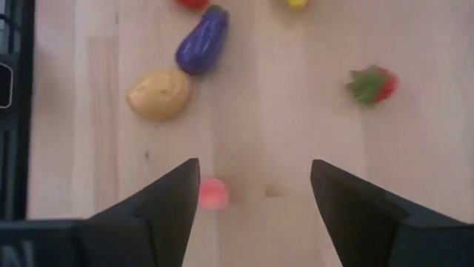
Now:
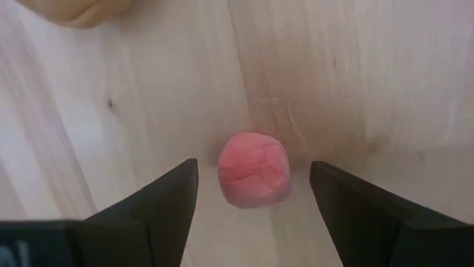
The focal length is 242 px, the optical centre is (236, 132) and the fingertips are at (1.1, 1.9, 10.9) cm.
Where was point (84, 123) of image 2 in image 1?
[130, 162]
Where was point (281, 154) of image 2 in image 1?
[224, 188]
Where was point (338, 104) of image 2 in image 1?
[254, 168]
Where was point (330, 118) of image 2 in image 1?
[251, 173]
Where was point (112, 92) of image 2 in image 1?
[149, 150]
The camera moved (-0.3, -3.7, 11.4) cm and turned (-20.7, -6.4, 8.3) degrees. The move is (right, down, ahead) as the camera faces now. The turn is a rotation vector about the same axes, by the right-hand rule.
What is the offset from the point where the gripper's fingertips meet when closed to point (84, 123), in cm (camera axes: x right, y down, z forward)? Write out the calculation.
Same point in image 1: (130, 162)
Lens distortion: small
Corrected for the turn = (130, 162) rotated by (20.7, 6.4, -8.3) degrees = (159, 87)
Disparity in x = 159 - 84 = 75 px
Pixels from centre = 159 - 236 = -77 px
Depth = (focal length * move right - pixels from centre * move ahead) / disparity = (242 * (-0.3) - (-77) * 11.4) / 75 = (-72.6 - (-877.8)) / 75 = 805.2 / 75 = 10.7 cm
Right of the camera = (x - centre x) * depth / focal length = (84 - 236) * 10.7 / 242 = -6.7 cm
Down from the camera = (y - centre y) * depth / focal length = (123 - 132) * 10.7 / 242 = -0.4 cm
From the fingertips = (right, down, depth) - fingertips = (-6.7, -0.4, 10.7) - (1.1, 1.9, 10.9) = (-7.8, -2.3, -0.2) cm
Would the fingertips close on that exact spot? no
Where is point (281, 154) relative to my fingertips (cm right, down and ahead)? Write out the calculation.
Same point in image 1: (224, 188)
Lens distortion: small
Corrected for the turn = (224, 188) rotated by (20.7, 6.4, -8.3) degrees = (253, 99)
Disparity in y = 99 - 154 = -55 px
Pixels from centre = 99 - 132 = -33 px
Depth = (focal length * move down - pixels from centre * move ahead) / disparity = (242 * (-3.7) - (-33) * 11.4) / (-55) = (-895.4 - (-376.2)) / (-55) = -519.2 / (-55) = 9.4 cm
Right of the camera = (x - centre x) * depth / focal length = (281 - 236) * 9.4 / 242 = 1.7 cm
Down from the camera = (y - centre y) * depth / focal length = (154 - 132) * 9.4 / 242 = 0.9 cm
From the fingertips = (right, down, depth) - fingertips = (1.7, 0.9, 9.4) - (1.1, 1.9, 10.9) = (0.6, -1.0, -1.5) cm
Would the fingertips close on that exact spot? maybe
